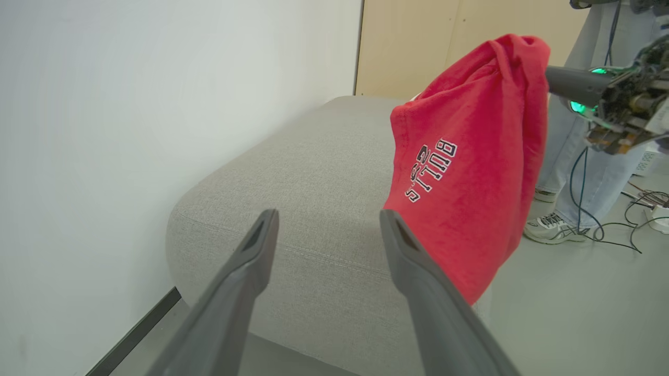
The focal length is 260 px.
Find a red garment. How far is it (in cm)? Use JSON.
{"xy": [470, 128], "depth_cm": 18.5}
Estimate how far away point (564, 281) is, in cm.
72.3
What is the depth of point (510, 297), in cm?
67.8
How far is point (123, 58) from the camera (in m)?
0.39
